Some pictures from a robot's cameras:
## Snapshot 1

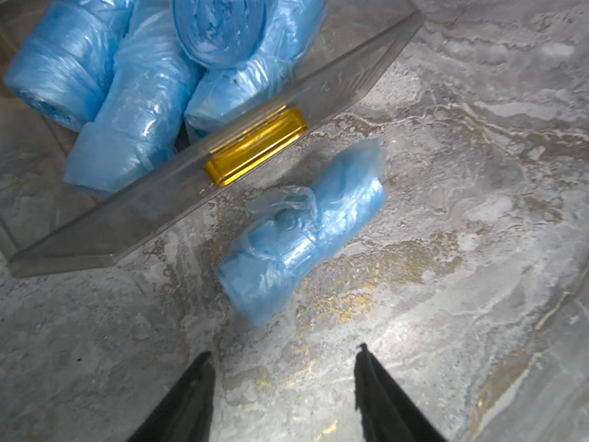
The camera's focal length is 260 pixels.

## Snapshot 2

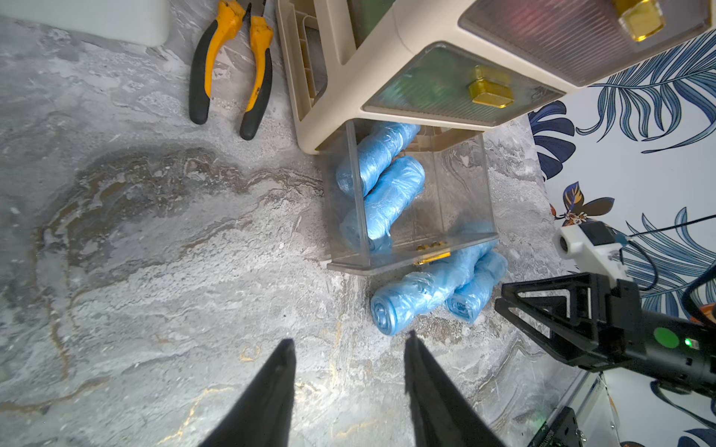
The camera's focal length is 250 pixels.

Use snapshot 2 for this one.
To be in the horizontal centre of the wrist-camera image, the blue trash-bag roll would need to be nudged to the left.
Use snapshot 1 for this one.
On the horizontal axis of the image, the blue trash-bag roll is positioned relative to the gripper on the left.
